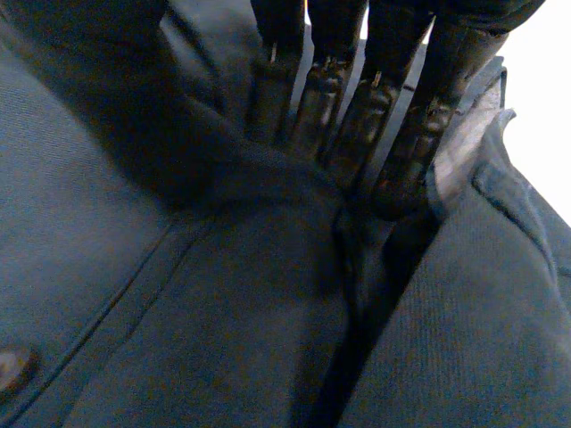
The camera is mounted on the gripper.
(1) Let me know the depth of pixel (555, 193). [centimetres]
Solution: about 36.4 cm
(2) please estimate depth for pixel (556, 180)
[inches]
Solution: about 15.4 in
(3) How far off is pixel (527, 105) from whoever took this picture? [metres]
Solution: about 0.534 m
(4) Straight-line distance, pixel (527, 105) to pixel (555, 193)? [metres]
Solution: about 0.241 m
